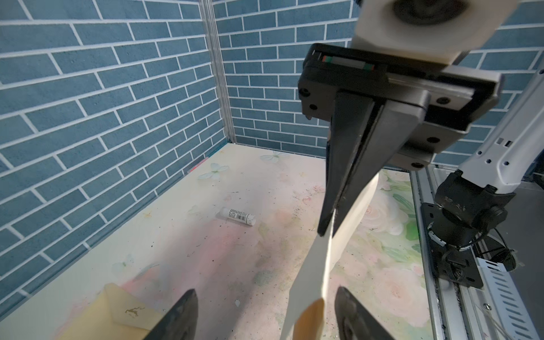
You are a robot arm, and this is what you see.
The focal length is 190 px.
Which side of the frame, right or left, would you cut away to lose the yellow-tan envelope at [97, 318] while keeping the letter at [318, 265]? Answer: left
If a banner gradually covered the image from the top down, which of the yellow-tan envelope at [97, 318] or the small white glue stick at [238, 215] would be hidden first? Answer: the small white glue stick
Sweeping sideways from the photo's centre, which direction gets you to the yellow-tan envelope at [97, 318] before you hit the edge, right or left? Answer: left
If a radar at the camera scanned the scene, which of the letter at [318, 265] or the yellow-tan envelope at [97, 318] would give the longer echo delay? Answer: the yellow-tan envelope
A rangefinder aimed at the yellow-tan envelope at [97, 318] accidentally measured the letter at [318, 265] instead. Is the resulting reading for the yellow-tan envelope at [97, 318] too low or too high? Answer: too low
